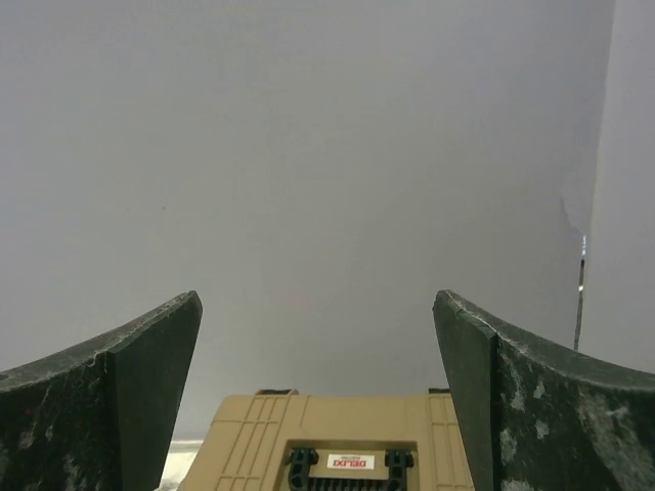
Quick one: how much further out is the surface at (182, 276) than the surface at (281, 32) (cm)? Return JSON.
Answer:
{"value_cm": 15.4}
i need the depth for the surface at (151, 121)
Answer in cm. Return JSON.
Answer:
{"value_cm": 58.5}
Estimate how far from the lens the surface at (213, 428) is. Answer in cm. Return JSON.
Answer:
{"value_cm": 56.8}
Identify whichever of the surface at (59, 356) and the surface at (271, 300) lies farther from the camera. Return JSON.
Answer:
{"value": "surface at (271, 300)"}
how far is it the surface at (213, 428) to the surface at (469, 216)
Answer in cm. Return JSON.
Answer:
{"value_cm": 48.3}
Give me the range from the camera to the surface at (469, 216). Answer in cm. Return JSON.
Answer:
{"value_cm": 59.9}
